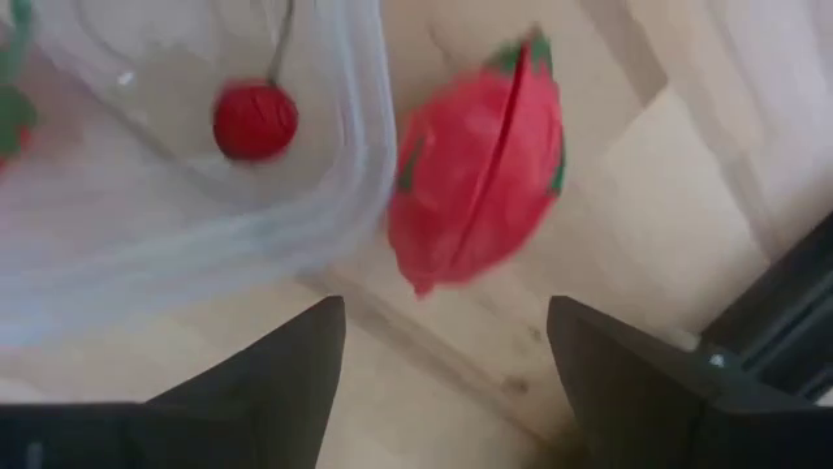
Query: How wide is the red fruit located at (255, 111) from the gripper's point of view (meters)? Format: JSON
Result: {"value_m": 0.023}
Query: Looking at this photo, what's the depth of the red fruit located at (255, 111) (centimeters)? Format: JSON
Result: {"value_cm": 11.9}
